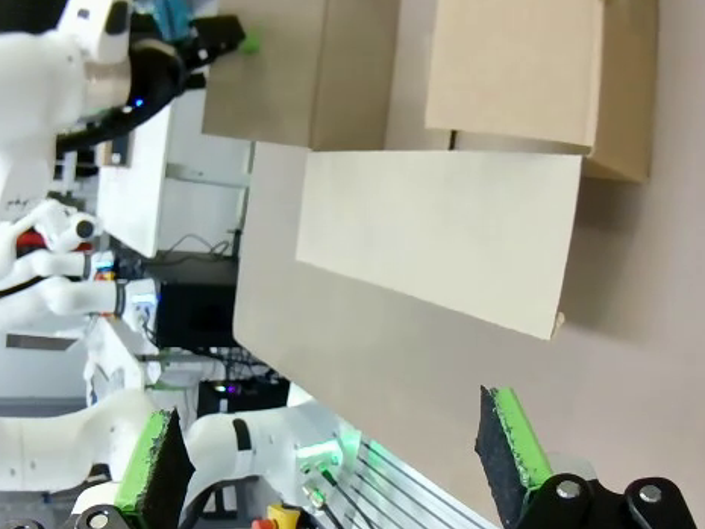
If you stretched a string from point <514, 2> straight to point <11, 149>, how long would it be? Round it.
approximately 39 cm

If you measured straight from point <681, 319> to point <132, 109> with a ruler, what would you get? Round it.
approximately 50 cm

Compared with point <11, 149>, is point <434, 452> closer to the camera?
no

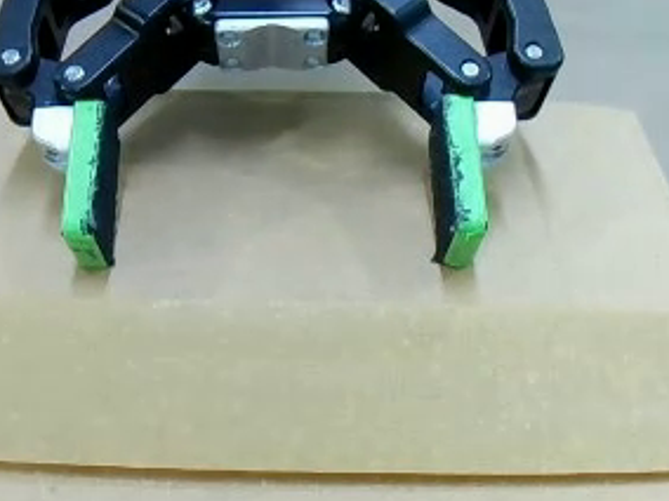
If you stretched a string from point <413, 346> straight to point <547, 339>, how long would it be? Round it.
approximately 3 cm

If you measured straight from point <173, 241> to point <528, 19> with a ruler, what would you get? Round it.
approximately 11 cm

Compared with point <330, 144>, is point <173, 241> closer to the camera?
yes

